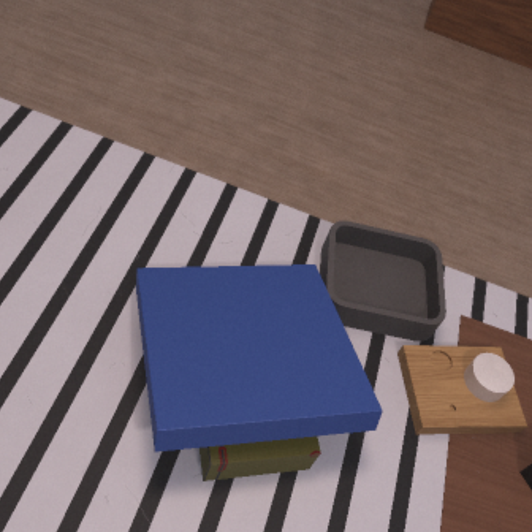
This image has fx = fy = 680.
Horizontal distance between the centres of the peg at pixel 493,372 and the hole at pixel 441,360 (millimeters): 40
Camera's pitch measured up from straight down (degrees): 37
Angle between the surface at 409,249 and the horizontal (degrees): 88
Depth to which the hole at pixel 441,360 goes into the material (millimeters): 3
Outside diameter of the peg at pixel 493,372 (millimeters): 37
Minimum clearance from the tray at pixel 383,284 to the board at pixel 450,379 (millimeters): 12
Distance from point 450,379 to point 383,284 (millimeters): 110
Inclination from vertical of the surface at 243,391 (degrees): 73
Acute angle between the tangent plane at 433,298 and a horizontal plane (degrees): 84
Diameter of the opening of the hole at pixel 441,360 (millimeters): 20
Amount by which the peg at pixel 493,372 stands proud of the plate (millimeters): 18
